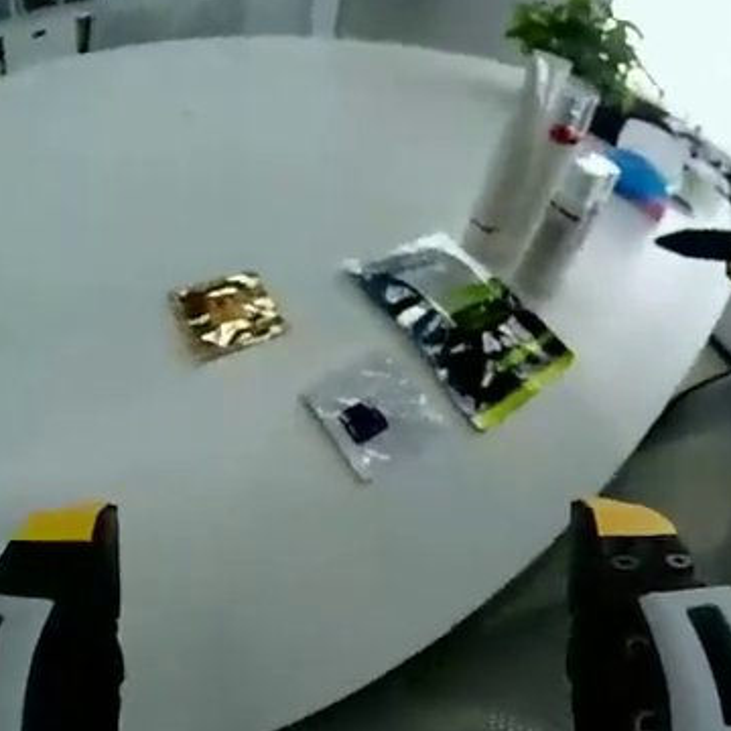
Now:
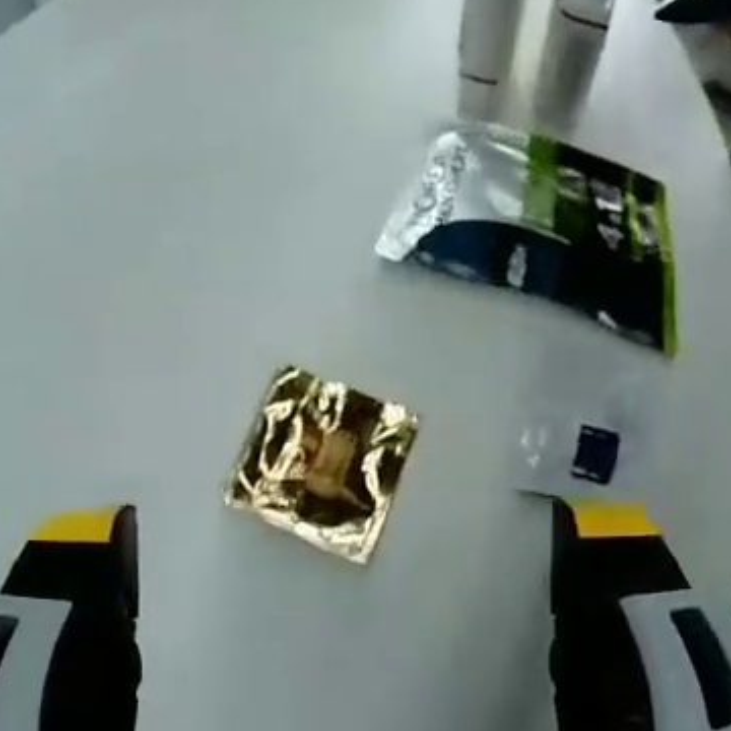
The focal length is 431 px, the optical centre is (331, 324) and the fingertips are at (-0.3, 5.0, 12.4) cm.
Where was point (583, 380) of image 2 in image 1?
[394, 386]
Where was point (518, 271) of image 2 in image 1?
[408, 317]
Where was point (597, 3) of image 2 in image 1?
[577, 199]
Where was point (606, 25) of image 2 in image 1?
[581, 220]
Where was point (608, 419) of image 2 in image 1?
[389, 412]
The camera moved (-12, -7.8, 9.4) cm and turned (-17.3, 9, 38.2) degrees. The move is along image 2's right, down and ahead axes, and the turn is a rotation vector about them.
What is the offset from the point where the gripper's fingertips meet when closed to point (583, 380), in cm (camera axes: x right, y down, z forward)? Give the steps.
In image 1: (394, 386)
Lens distortion: too large to triangulate
Estimated depth ~ 16.4 cm
Right of the camera ~ 11.0 cm
Down from the camera ~ 2.4 cm
Offset = (right, down, depth) - fingertips = (11.0, 2.4, 16.4) - (-0.3, 5.0, 12.4) = (11.3, -2.6, 4.0) cm
Between the fingers? no
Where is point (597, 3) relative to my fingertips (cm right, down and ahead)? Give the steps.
In image 1: (577, 199)
Lens distortion: too large to triangulate
Estimated depth ~ 14.5 cm
Right of the camera ~ 14.0 cm
Down from the camera ~ -16.9 cm
Offset = (right, down, depth) - fingertips = (14.0, -16.9, 14.5) - (-0.3, 5.0, 12.4) = (14.3, -21.9, 2.1) cm
Between the fingers? no
